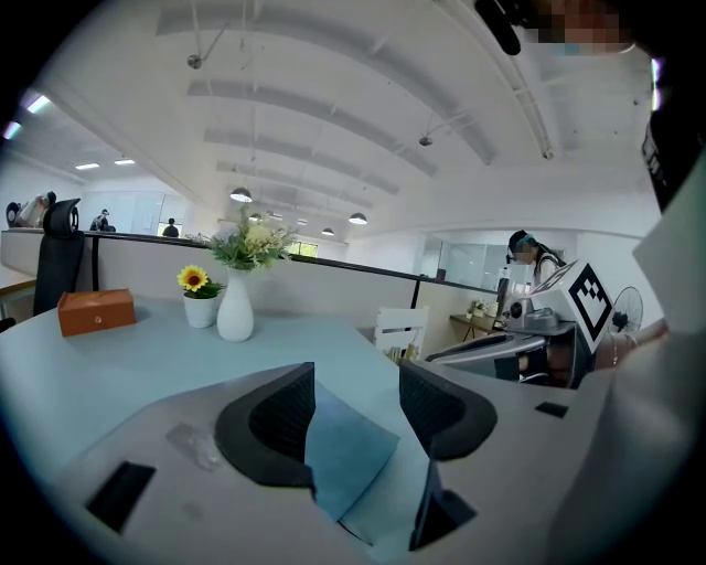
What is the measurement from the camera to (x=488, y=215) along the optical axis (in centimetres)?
264.1

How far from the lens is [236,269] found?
0.37 m

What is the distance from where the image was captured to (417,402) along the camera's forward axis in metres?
0.07

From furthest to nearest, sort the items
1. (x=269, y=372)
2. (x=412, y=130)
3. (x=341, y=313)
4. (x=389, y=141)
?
(x=389, y=141)
(x=412, y=130)
(x=341, y=313)
(x=269, y=372)

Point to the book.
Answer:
(346, 447)

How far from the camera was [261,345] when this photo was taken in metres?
0.41

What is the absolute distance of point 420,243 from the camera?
167.84 inches

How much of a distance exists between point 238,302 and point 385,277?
2.405 feet

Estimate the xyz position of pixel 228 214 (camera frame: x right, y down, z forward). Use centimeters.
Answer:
(-381.6, -200.9, 407.6)

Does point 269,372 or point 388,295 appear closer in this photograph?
point 269,372

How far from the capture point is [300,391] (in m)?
0.07

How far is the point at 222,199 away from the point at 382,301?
5751 millimetres

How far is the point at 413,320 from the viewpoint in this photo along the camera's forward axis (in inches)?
33.98

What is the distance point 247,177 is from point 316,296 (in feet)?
16.49

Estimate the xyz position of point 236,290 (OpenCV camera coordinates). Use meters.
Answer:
(-0.315, 0.024, 0.383)

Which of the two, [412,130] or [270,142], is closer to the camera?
[412,130]

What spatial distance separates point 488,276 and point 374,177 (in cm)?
401.1

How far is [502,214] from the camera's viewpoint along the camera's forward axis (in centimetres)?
238.0
